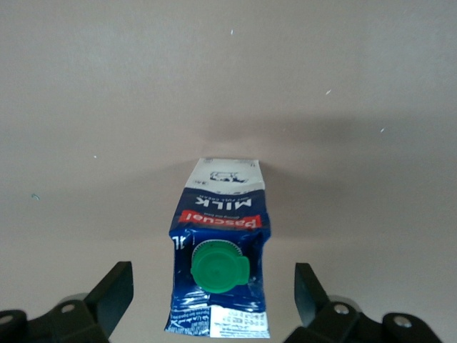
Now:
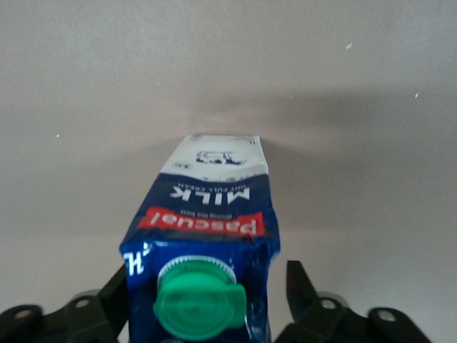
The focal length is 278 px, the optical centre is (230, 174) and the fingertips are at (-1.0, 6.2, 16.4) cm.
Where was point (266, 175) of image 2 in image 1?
[263, 190]
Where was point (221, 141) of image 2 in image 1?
[228, 163]
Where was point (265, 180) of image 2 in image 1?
[262, 193]
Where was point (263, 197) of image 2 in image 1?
[260, 205]
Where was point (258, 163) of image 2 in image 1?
[257, 181]
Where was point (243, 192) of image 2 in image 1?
[246, 202]
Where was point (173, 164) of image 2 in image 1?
[193, 181]
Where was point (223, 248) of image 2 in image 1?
[234, 234]
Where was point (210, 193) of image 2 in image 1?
[222, 202]
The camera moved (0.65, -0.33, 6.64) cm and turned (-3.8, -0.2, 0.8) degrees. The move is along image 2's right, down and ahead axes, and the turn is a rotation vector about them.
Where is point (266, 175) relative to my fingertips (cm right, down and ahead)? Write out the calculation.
Match in image 1: (263, 190)
Lens distortion: small
Without the rotation = (263, 190) rotated by (3.8, 0.2, -0.8) degrees = (264, 171)
Shift in y = 171 - 175 = -4 px, too small to triangulate
Depth by eye ≈ 18.4 cm
Right of the camera = (x - centre x) · depth / focal length = (266 - 230) · 18.4 / 278 = 2.4 cm
Down from the camera = (y - centre y) · depth / focal length = (175 - 174) · 18.4 / 278 = 0.1 cm
Offset = (right, down, depth) - fingertips = (2.4, 0.1, 18.4) - (-1.0, 6.2, 16.4) = (3.4, -6.1, 2.0) cm
Between the fingers? no
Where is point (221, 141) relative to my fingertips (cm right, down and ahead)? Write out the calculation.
Match in image 1: (228, 163)
Lens distortion: small
Without the rotation = (228, 163) rotated by (3.8, 0.2, -0.8) degrees = (229, 144)
Shift in x = 229 - 221 = 8 px, too small to triangulate
Depth by eye ≈ 26.3 cm
Right of the camera = (x - centre x) · depth / focal length = (221 - 230) · 26.3 / 278 = -0.9 cm
Down from the camera = (y - centre y) · depth / focal length = (141 - 174) · 26.3 / 278 = -3.1 cm
Offset = (right, down, depth) - fingertips = (-0.9, -3.1, 26.3) - (-1.0, 6.2, 16.4) = (0.1, -9.3, 9.9) cm
Between the fingers? no
